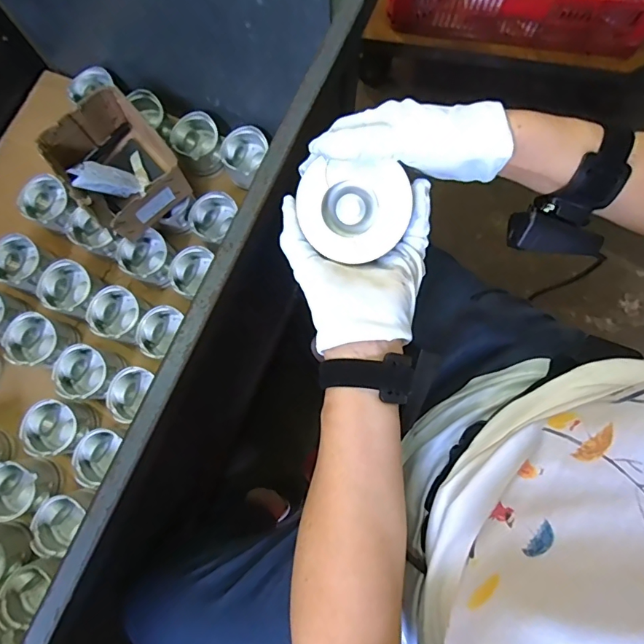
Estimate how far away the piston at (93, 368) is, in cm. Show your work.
Opposite edges: (52, 366), (125, 366)
Physical size ≈ 13.0 cm
Size in the image = 125 - 52 = 73 px
Focal length ≈ 440 px
Distance from the camera = focal length × physical size / size in the image = 440 × 13.0 / 73 = 78.4 cm
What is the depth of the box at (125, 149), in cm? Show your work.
Opposite edges: (69, 112), (157, 222)
Physical size ≈ 24.8 cm
Size in the image = √((157 - 69)² + (222 - 112)²) = 141 px
Distance from the camera = focal length × physical size / size in the image = 440 × 24.8 / 141 = 77.4 cm
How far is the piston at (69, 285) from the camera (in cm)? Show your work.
Opposite edges: (42, 273), (89, 301)
Physical size ≈ 10.3 cm
Size in the image = √((89 - 42)² + (301 - 273)²) = 55 px
Distance from the camera = focal length × physical size / size in the image = 440 × 10.3 / 55 = 82.4 cm
